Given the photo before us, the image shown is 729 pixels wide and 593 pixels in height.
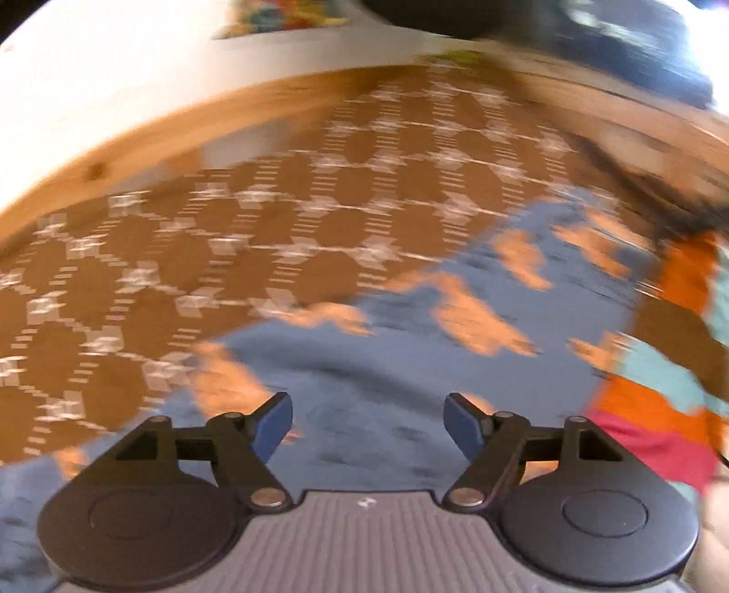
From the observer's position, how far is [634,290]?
0.26m

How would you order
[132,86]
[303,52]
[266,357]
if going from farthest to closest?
1. [303,52]
2. [132,86]
3. [266,357]

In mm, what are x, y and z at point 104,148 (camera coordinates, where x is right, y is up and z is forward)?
(-302, 193, 263)

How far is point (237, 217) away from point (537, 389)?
332 millimetres

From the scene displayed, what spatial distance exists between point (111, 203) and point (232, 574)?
1.319ft

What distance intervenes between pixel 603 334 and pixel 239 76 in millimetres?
552

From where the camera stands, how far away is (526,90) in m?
0.47

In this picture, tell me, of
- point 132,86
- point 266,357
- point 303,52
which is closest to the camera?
point 266,357

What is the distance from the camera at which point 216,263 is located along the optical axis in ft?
0.99

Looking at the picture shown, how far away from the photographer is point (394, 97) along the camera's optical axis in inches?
16.20

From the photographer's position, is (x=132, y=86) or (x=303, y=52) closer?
(x=132, y=86)

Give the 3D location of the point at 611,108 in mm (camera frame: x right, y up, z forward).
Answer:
(405, 350, 376)

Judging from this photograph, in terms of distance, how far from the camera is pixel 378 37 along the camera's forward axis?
48.0cm

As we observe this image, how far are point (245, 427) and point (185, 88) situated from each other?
0.47 m

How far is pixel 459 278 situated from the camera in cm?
28.8

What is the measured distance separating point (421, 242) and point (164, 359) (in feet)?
0.80

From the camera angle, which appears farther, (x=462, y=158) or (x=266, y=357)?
(x=462, y=158)

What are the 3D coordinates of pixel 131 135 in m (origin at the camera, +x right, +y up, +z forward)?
(-0.275, 0.211, 0.280)

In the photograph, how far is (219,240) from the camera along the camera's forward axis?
31.7 centimetres

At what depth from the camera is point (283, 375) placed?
0.23 metres

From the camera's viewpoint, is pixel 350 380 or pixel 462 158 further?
pixel 462 158

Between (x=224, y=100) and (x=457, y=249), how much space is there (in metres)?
0.34

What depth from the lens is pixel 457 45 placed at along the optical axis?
1.704ft
